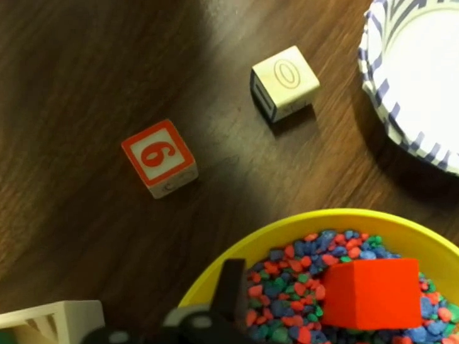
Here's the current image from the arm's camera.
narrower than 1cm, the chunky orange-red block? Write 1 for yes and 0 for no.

0

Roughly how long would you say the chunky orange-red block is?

Probably 4.5cm.

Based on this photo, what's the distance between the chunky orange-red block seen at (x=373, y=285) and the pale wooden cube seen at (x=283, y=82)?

Roughly 13.9cm.

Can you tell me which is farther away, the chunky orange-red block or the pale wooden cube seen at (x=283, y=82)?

The pale wooden cube is further away.

